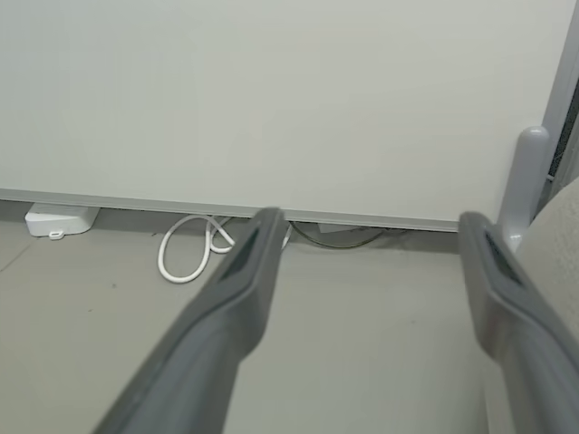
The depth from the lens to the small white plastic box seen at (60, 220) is 79.4 centimetres.
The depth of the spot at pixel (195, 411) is 7.1 centimetres.
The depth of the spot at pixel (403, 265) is 69.3 centimetres.
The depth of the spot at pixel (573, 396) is 5.8 centimetres.
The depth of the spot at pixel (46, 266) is 74.1 centimetres.
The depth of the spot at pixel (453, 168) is 59.3 centimetres.
